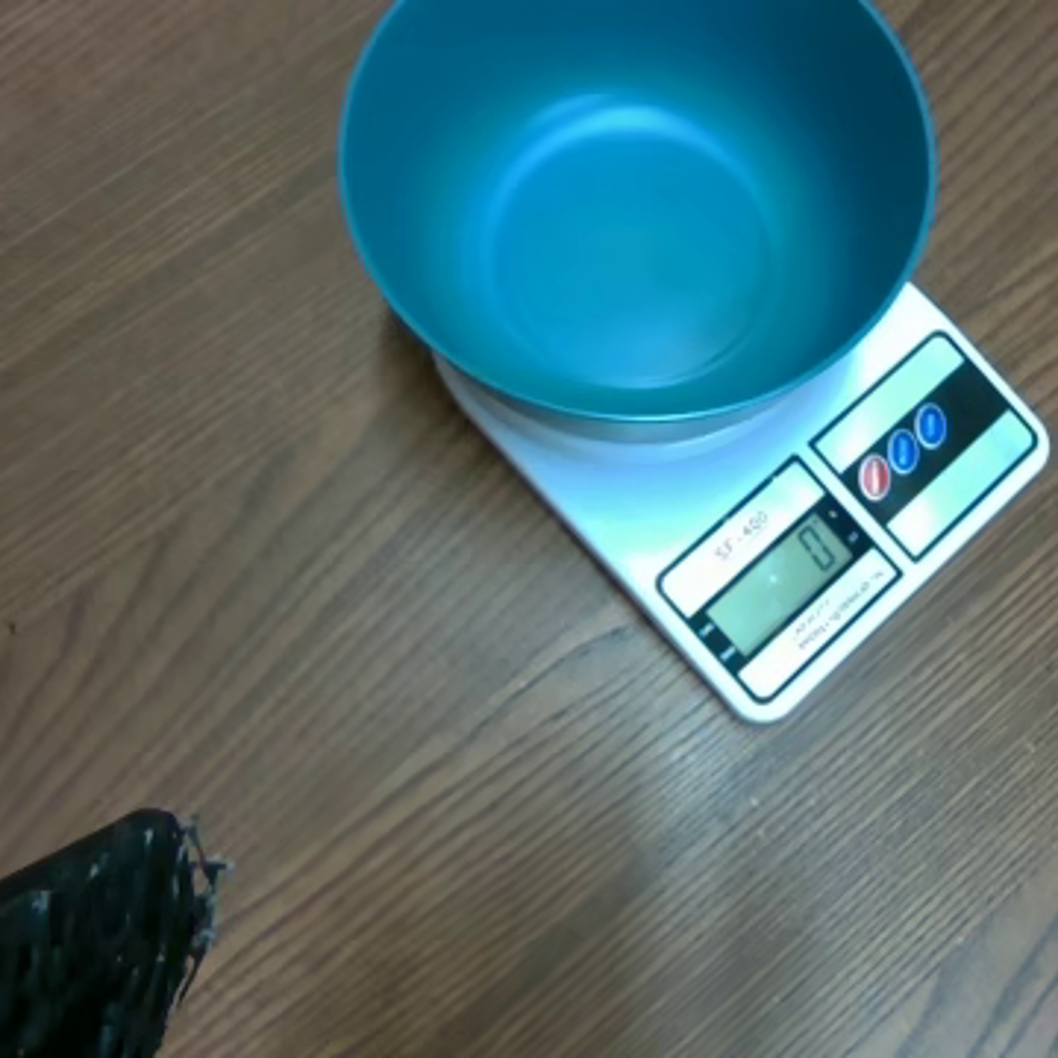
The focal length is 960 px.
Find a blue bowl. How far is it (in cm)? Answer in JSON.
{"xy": [636, 166], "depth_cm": 33.2}
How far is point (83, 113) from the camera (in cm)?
37.6
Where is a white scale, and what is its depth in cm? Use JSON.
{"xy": [771, 527], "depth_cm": 32.4}
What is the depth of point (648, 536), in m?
0.318
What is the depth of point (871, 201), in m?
0.295
